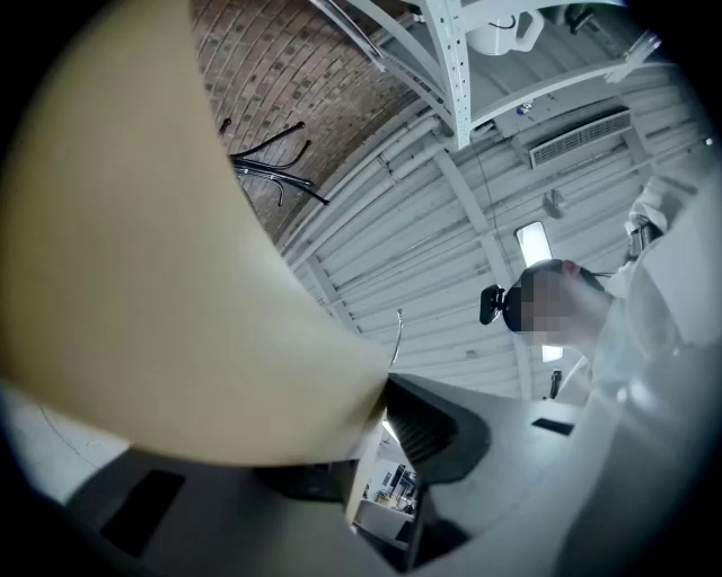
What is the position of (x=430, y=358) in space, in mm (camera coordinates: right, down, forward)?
(913, 935, 2162)

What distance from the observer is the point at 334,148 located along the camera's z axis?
3.583 feet

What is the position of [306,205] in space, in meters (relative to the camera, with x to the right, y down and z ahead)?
(-0.644, -0.960, 1.740)

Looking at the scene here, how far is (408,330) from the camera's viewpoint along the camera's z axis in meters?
2.16

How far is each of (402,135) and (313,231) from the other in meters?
1.27

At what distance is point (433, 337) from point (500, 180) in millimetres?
1825

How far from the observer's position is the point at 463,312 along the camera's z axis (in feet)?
5.63

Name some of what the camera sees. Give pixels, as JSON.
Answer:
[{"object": "metal hook", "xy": [399, 334]}]

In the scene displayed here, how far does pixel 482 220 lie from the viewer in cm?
114.1

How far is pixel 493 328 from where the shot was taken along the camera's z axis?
5.226ft

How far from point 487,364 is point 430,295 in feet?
3.88

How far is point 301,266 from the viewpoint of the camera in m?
2.68

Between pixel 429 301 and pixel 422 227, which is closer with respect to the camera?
pixel 422 227

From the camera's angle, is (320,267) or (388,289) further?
(320,267)

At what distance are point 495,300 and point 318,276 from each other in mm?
2239

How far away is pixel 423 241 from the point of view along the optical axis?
5.409 feet

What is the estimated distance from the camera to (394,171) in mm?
1126

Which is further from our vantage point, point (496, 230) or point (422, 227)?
point (422, 227)
